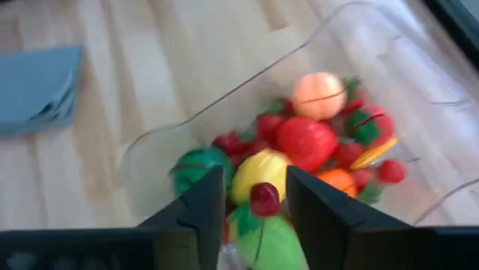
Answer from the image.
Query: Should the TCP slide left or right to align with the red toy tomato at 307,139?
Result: right
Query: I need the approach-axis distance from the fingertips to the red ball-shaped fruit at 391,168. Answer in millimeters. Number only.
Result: 124
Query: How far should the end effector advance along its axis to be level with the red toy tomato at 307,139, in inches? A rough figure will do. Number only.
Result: 4
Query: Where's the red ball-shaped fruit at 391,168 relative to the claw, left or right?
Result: right
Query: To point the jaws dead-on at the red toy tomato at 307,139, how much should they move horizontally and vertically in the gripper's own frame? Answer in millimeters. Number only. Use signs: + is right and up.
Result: [52, -29]
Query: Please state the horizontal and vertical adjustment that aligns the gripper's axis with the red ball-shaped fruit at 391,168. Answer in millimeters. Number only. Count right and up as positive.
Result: [146, -64]
